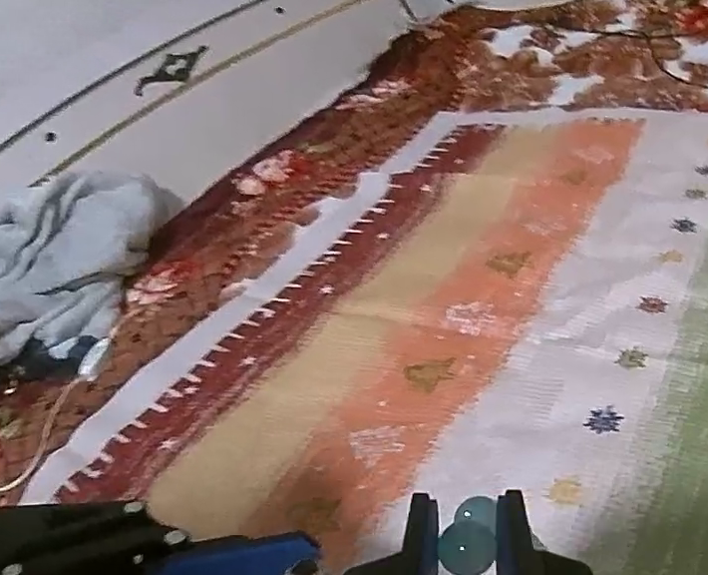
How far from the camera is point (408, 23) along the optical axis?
1.270 metres

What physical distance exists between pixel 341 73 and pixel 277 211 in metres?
0.512

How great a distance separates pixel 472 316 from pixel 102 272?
0.448 metres

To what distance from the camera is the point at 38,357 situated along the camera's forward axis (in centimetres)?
60.9

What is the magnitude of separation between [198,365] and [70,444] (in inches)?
5.52

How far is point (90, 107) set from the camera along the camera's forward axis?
887mm

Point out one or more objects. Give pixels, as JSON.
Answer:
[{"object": "pale blue bead bracelet", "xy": [468, 553]}]

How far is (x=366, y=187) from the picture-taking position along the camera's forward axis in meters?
0.754

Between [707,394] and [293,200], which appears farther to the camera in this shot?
[293,200]

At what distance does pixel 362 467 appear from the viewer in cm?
37.9

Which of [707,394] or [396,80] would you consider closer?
[707,394]

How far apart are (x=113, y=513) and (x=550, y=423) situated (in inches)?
10.32

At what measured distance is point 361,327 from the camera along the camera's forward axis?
513mm

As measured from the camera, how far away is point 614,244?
48.8cm

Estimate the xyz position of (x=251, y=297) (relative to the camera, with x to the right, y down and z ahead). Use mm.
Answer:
(-104, 9, 621)

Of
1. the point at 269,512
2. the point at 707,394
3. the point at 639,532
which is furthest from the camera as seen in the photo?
the point at 269,512

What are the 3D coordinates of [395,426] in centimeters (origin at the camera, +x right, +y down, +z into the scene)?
(2.7, 9.2, 40.1)

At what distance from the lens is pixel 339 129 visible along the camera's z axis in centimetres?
94.5
